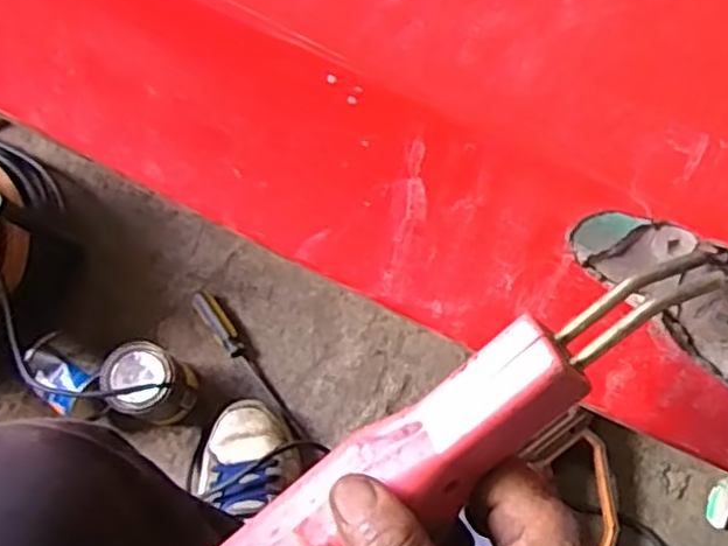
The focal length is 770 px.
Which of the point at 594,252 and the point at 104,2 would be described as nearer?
the point at 594,252

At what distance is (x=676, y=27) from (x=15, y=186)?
2.901ft

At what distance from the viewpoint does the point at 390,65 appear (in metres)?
0.285

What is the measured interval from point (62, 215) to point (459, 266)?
2.421 ft

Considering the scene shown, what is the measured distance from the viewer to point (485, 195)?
29.3cm

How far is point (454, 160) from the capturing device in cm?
29.0

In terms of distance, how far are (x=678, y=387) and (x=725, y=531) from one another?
1.754 ft

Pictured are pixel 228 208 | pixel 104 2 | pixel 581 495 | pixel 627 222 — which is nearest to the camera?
pixel 627 222

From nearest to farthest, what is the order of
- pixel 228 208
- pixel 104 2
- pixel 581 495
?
pixel 104 2 < pixel 228 208 < pixel 581 495

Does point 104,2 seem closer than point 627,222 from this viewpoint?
No

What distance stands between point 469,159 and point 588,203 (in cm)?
4.6

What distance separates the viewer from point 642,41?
256 millimetres

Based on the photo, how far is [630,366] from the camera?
309 millimetres

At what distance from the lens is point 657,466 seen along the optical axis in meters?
0.768

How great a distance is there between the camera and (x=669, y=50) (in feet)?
0.834

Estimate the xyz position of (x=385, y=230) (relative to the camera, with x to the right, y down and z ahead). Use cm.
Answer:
(1.1, -1.6, 33.1)

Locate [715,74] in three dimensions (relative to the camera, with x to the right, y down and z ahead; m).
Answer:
(0.117, -0.065, 0.251)

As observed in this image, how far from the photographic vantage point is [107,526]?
37.4 centimetres

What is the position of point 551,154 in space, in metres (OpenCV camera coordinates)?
(0.067, -0.040, 0.271)

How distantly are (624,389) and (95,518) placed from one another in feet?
0.820

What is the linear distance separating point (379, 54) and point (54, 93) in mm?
173

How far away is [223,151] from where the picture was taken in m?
0.352

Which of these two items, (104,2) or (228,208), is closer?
(104,2)
